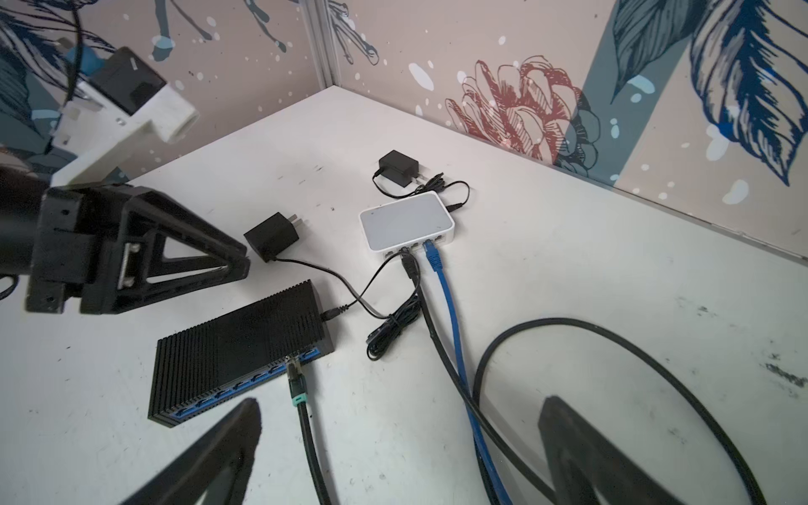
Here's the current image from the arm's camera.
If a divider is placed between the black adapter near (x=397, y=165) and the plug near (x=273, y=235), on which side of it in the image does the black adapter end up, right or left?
right
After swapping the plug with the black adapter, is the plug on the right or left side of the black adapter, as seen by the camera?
right
